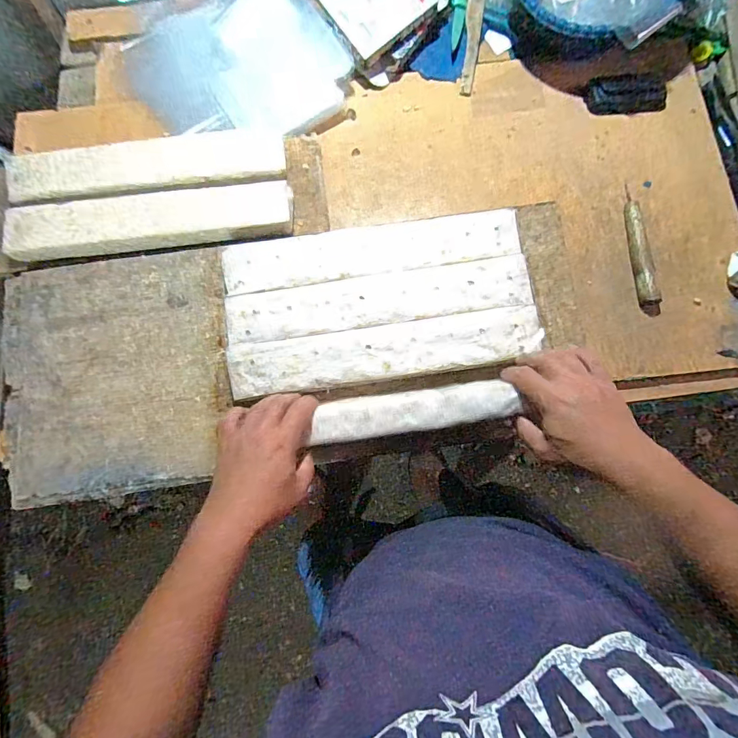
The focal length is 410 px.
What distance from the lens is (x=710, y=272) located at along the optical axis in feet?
1.80

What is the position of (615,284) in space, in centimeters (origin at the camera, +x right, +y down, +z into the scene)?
(32.8, -11.3, 54.4)

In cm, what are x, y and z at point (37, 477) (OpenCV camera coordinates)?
(-41.2, 13.5, 50.9)

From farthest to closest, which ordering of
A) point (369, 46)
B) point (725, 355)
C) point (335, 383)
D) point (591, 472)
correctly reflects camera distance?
point (369, 46) → point (725, 355) → point (335, 383) → point (591, 472)

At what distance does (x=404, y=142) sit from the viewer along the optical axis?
609 mm

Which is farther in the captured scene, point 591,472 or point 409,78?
point 409,78

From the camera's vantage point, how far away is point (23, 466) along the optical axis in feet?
1.68

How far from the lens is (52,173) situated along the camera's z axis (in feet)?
1.79

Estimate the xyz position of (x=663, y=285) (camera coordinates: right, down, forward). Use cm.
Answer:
(39.1, -11.1, 54.3)

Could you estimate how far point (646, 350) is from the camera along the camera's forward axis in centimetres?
52.9

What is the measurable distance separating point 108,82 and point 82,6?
148 mm

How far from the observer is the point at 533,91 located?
61.4 centimetres

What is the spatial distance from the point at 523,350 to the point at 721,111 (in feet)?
1.75

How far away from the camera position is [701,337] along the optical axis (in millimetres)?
531

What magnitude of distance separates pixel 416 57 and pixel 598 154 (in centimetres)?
30.9

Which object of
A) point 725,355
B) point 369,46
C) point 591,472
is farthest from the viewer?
point 369,46

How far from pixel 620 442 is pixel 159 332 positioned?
539 millimetres

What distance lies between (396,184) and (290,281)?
0.767 ft

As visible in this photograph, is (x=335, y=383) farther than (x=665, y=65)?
No

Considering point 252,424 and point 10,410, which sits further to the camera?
point 10,410

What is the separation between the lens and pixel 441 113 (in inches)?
24.07

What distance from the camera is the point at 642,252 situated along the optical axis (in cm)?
54.5

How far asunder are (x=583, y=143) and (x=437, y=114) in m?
0.22
